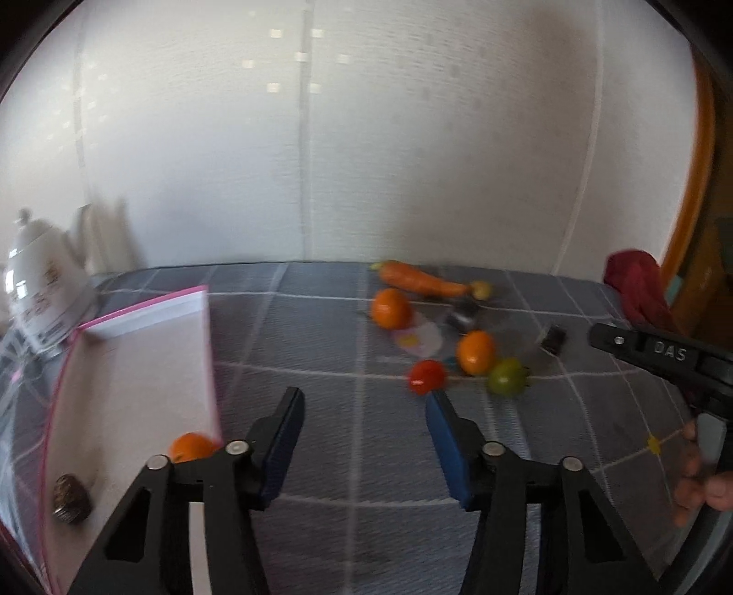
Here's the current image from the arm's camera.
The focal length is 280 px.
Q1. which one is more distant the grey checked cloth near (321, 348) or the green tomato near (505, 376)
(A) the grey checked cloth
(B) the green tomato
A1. A

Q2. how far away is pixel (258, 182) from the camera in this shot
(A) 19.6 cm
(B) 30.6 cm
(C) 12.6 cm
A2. B

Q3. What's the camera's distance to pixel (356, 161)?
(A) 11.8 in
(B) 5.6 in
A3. A

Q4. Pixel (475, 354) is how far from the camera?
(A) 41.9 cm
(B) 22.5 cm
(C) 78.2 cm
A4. B

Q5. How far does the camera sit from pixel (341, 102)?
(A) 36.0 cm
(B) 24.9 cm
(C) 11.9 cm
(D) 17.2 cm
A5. B

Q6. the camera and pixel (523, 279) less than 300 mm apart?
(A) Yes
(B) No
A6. B

